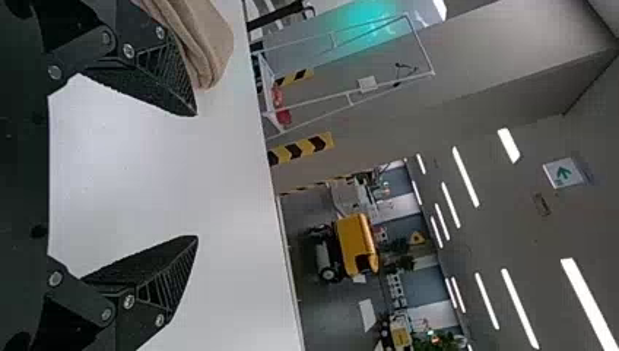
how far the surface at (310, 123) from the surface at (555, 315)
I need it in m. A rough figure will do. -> 4.23 m
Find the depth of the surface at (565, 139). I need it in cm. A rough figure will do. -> 280 cm
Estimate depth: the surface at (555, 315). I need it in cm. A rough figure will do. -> 410 cm
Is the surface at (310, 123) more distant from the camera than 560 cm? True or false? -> false
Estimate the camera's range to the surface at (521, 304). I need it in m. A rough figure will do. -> 5.22 m
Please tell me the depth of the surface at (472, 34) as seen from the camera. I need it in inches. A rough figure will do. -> 90 in
